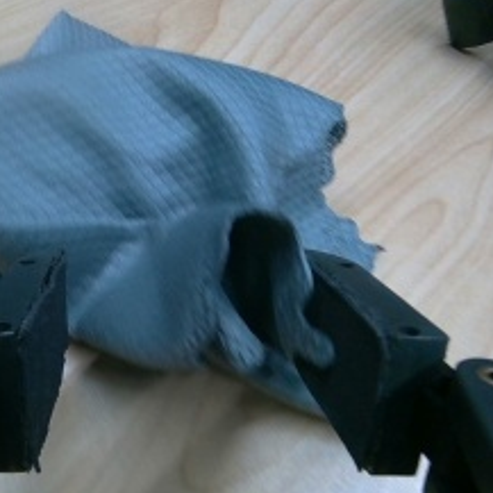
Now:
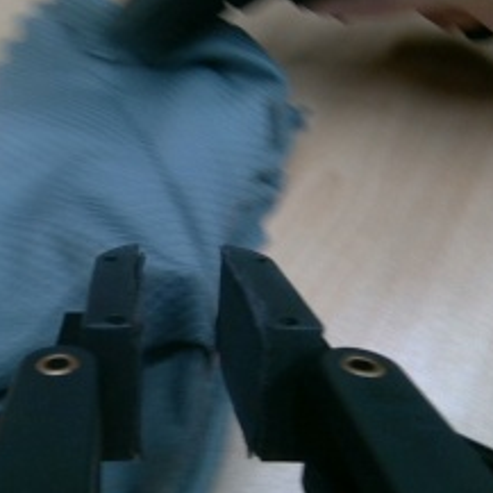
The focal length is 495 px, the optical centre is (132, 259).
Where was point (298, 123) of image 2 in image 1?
hidden
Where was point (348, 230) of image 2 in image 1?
[456, 260]
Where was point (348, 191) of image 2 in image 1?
[456, 221]
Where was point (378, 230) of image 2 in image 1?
[489, 265]
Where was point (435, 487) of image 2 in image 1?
on the gripper
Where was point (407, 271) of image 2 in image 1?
out of view
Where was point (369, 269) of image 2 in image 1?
[479, 303]
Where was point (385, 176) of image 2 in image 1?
out of view
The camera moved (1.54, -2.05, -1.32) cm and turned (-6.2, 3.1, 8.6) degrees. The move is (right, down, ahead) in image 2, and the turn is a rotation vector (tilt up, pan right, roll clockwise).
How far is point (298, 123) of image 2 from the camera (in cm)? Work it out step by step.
In image 1: hidden, so can't triangulate
Estimated depth: about 18.6 cm
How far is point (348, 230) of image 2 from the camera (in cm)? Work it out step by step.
In image 1: (456, 260)
Lens distortion: small
Without the rotation = (456, 260) rotated by (6.2, -3.1, -8.6) degrees = (415, 162)
Shift in y = 162 - 230 = -68 px
Pixels from centre = 162 - 259 = -97 px
Depth = (focal length * move down - pixels from centre * move ahead) / shift = (495 * (-2.05) - (-97) * (-1.32)) / (-68) = (-1014.75 - 128.04) / (-68) = -1142.79 / (-68) = 16.8 cm
